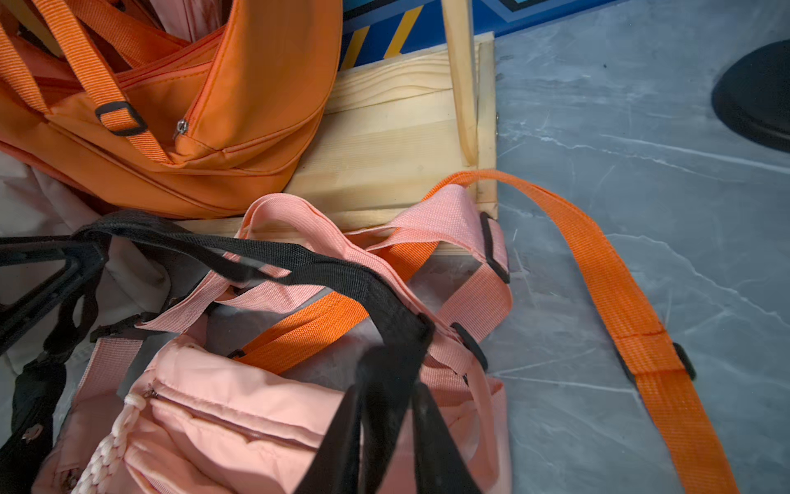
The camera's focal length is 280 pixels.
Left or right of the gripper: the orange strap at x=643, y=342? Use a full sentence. The orange strap at x=643, y=342 is positioned to the gripper's right.
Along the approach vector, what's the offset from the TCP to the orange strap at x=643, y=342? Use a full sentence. The gripper's remaining advance to be level with the orange strap at x=643, y=342 is 6.5 centimetres.
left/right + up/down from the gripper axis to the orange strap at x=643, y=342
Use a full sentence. It's 15.7 centimetres right and 4.0 centimetres down in the gripper's frame.
